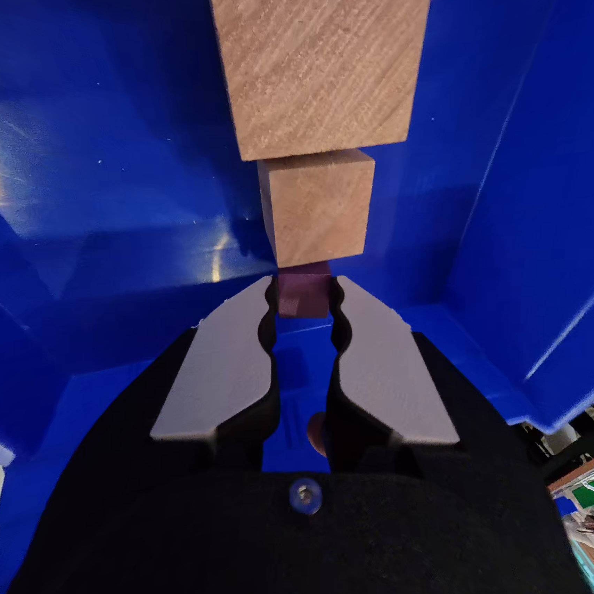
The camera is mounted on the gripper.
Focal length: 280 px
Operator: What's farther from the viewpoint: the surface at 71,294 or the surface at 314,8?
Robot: The surface at 71,294.
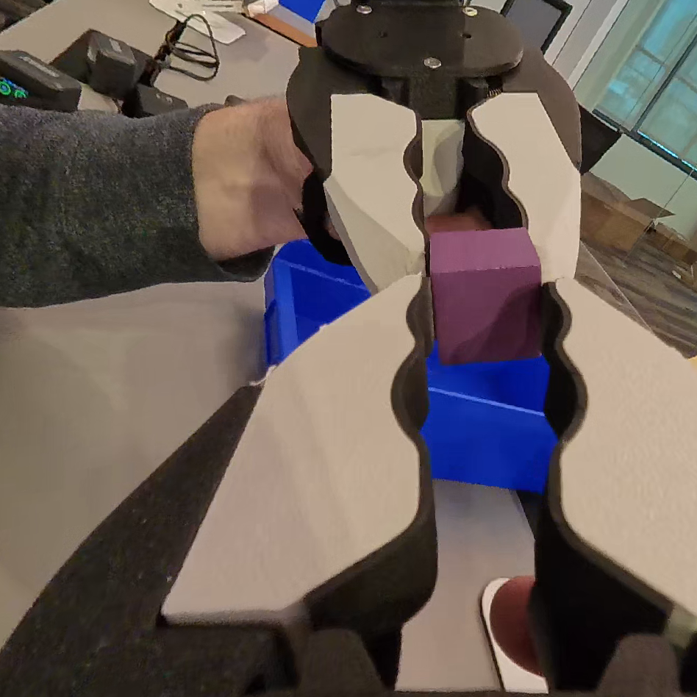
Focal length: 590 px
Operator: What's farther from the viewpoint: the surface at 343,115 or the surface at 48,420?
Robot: The surface at 48,420.
